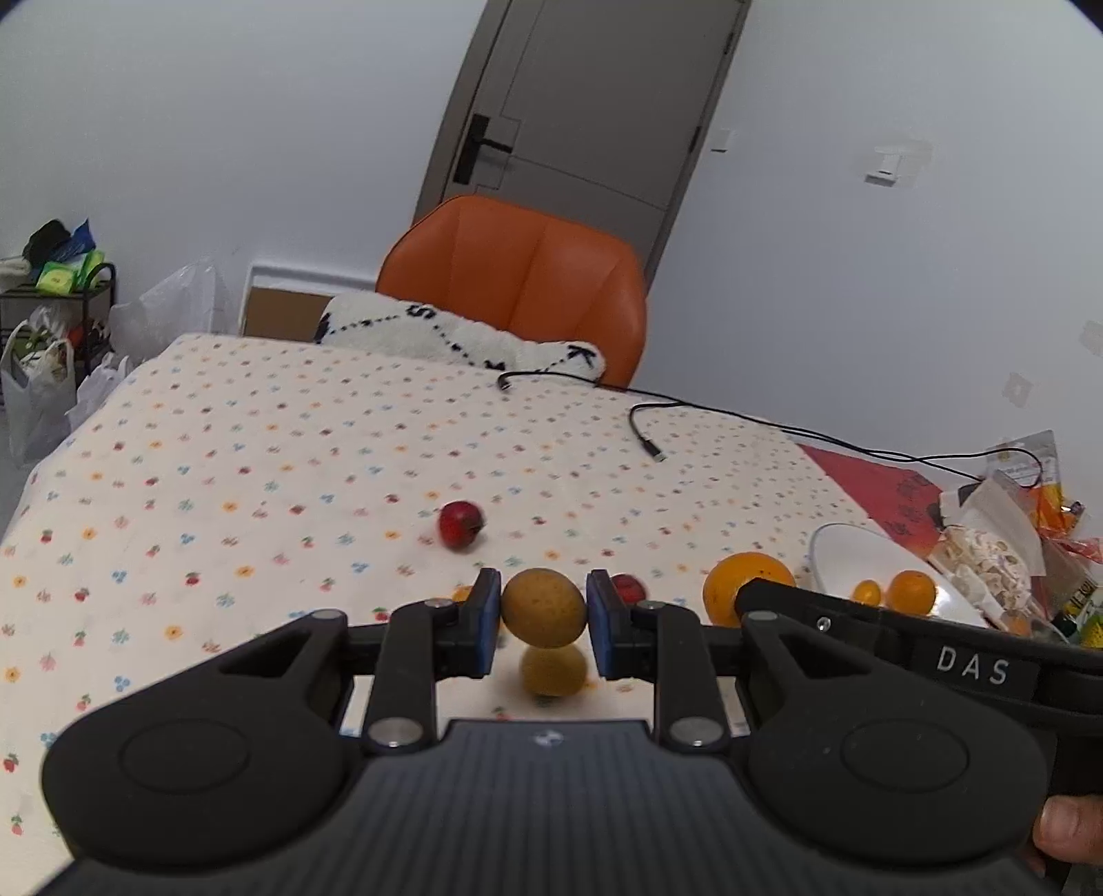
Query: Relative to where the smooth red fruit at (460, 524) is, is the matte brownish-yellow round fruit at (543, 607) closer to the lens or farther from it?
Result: Closer.
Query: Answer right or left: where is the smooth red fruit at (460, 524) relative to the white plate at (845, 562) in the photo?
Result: Left.
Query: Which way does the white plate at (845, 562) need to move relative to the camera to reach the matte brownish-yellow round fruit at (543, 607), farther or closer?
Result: Closer.
